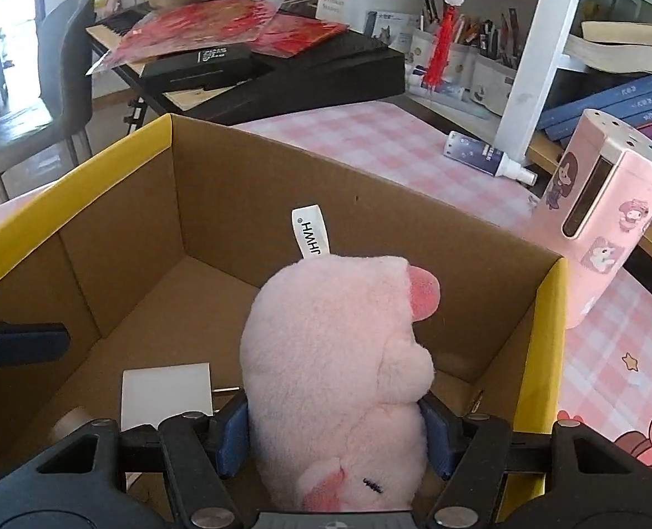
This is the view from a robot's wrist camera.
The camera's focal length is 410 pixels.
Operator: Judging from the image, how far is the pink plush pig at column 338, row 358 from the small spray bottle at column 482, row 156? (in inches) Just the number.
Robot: 16
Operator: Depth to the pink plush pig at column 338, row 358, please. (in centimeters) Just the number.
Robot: 11
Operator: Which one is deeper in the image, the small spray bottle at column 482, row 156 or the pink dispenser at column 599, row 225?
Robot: small spray bottle
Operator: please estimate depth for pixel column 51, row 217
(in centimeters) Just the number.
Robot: 17
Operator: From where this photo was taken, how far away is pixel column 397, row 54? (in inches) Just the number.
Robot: 23
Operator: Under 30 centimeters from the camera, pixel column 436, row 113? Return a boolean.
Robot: False
